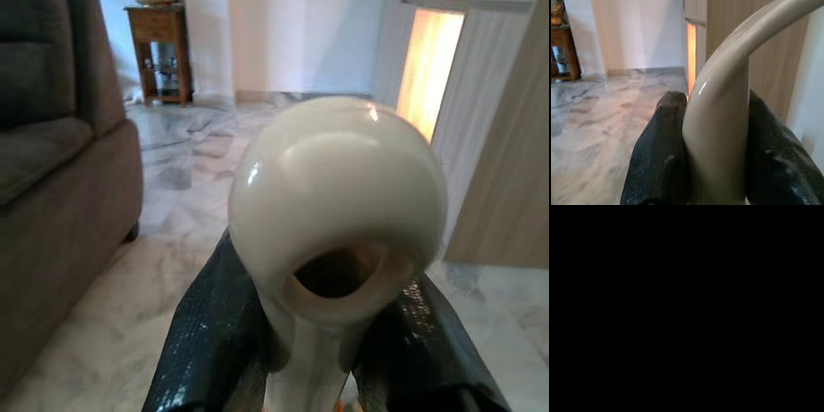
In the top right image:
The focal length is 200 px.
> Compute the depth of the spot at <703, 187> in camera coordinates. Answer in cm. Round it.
The camera is 6 cm from the spot at <703, 187>.
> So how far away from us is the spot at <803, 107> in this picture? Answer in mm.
931 mm.
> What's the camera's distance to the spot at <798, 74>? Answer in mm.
About 953 mm from the camera.
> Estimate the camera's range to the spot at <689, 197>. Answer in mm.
It's about 65 mm away.
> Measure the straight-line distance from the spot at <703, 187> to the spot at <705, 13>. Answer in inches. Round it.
Somewhere around 35 in.
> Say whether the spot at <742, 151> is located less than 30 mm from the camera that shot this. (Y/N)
N
